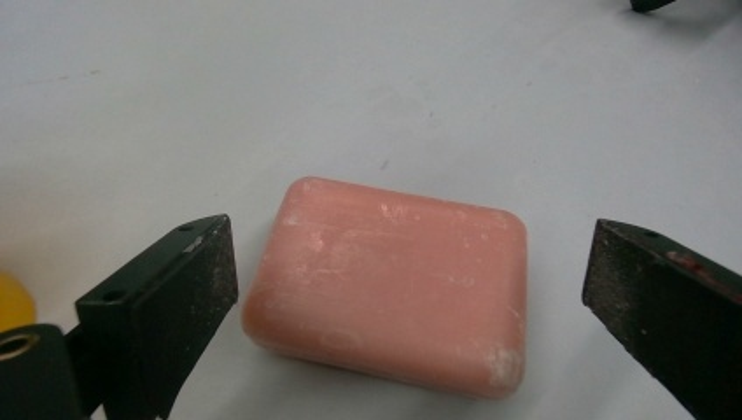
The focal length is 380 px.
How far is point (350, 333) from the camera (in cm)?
9.9
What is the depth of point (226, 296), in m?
0.09
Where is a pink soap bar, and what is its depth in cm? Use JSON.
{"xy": [387, 293], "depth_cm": 10.5}
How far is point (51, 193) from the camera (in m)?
0.15
